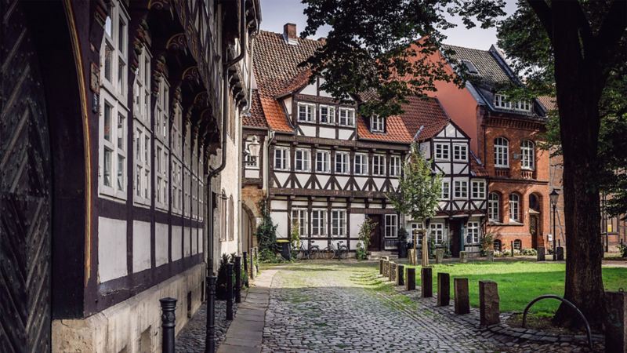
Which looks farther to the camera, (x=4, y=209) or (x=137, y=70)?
(x=137, y=70)

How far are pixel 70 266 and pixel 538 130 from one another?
142 ft

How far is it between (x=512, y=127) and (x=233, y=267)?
31.4 metres

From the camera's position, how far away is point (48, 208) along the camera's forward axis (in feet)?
14.5

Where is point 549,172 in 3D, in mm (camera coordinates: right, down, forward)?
(15629, -285, 45656)

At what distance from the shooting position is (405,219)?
125 ft

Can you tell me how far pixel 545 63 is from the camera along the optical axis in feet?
49.5

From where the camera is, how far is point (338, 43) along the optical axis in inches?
501

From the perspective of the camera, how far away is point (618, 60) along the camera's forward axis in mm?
11523

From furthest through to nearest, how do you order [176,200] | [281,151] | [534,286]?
[281,151]
[534,286]
[176,200]

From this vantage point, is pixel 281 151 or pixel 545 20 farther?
pixel 281 151

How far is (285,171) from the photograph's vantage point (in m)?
34.4

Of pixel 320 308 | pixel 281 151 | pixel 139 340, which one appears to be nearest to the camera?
pixel 139 340

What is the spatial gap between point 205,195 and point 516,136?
104 feet

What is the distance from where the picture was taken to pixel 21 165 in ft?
13.4

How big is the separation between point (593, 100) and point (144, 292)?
24.5 ft

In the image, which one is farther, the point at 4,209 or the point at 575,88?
the point at 575,88

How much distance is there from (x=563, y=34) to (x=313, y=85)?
24.9 m

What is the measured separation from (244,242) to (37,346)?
30470mm

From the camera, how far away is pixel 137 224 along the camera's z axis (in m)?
6.72

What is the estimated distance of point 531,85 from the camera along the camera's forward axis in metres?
15.7

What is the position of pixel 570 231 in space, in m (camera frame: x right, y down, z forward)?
(3.90, 0.84, 10.49)

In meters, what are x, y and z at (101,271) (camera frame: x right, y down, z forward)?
(-1.57, 0.70, 5.12)
